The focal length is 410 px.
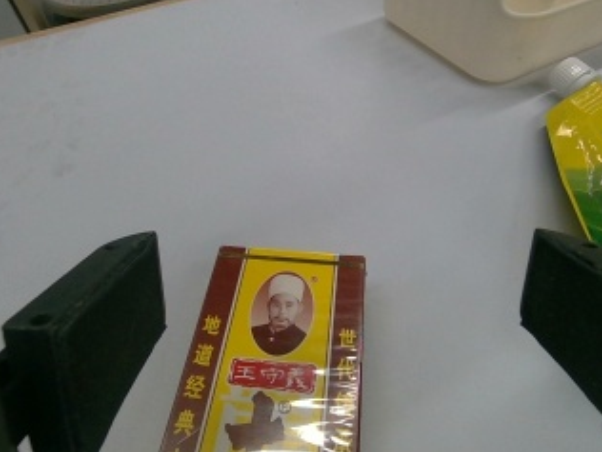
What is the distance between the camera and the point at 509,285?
176 mm

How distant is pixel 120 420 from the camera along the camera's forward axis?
0.481 ft

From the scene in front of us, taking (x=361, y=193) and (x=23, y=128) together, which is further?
(x=23, y=128)

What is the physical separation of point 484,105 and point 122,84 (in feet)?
0.796

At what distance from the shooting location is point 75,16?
155.6 cm

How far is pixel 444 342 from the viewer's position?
161mm

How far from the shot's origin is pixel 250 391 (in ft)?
0.423

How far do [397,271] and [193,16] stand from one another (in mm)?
294

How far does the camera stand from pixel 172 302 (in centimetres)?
17.7

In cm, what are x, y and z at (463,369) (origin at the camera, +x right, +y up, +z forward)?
(6.1, -5.4, 15.5)

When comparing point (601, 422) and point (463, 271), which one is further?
point (463, 271)

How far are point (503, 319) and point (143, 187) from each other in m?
0.184

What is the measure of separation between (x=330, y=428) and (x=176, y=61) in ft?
0.902

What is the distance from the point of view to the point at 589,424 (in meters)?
0.141

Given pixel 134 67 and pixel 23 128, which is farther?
pixel 134 67

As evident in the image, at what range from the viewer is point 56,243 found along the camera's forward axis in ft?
0.651

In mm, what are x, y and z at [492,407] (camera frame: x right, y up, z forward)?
(68, -64, 146)

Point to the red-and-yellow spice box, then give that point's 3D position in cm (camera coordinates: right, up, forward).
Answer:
[277, 365], at (-0.8, -4.5, 13.4)
